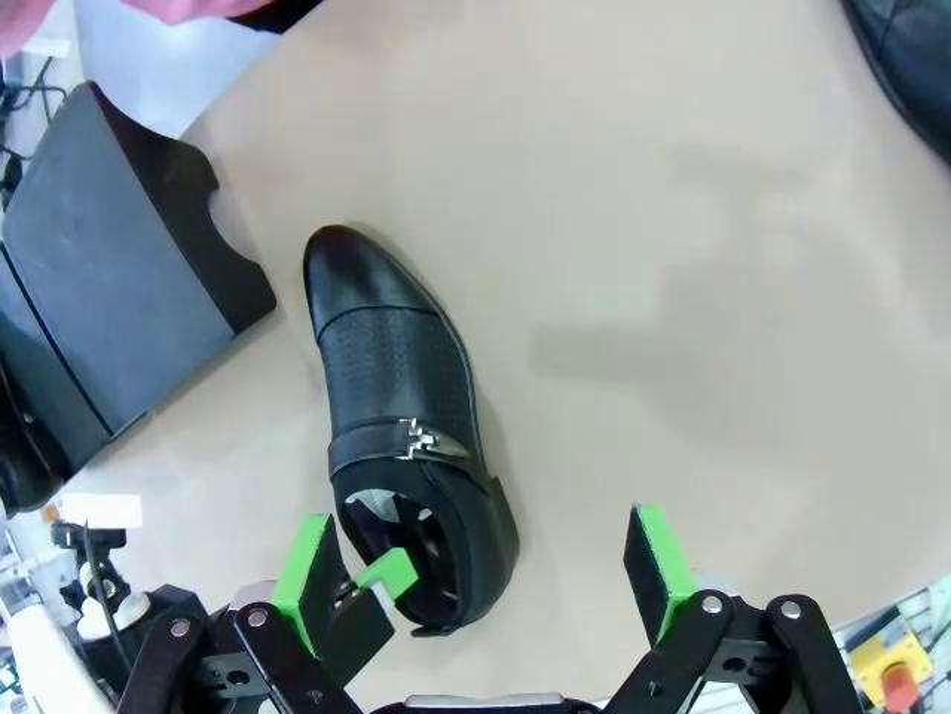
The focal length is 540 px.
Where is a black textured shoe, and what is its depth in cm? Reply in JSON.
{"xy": [413, 487], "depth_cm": 29.1}
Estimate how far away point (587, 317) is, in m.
0.326
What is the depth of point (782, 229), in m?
0.274
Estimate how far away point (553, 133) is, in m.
0.309
